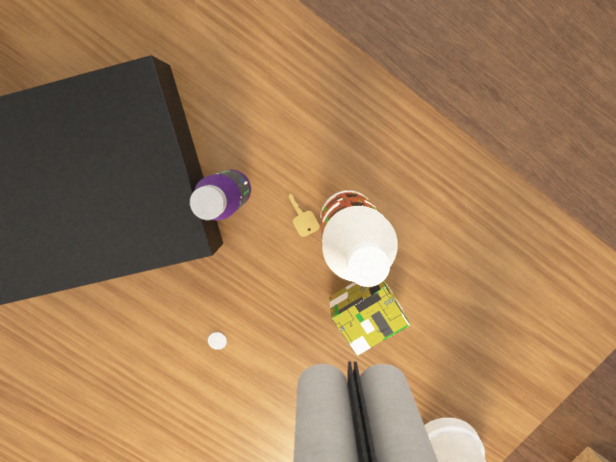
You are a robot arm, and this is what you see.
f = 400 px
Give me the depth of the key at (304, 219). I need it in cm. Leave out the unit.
46.5
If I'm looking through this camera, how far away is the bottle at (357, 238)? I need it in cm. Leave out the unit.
30.6
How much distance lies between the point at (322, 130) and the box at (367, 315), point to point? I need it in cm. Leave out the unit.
21.0
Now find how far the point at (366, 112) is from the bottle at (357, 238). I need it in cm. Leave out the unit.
19.4
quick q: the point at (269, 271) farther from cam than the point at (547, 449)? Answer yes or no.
no
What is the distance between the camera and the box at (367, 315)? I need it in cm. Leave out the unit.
42.8
